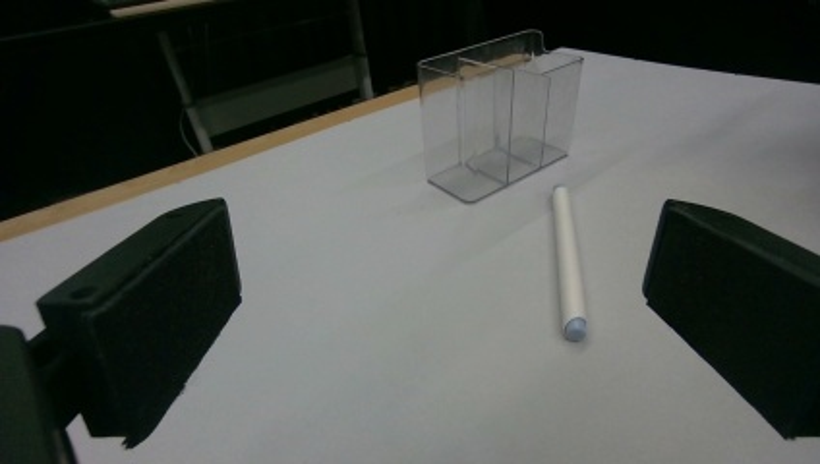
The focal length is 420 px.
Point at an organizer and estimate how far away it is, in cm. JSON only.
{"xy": [499, 86], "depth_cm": 30.3}
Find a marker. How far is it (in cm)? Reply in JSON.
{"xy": [571, 285], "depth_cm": 23.7}
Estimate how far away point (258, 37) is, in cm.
175.5
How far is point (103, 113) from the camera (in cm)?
158.3
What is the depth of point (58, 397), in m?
0.052
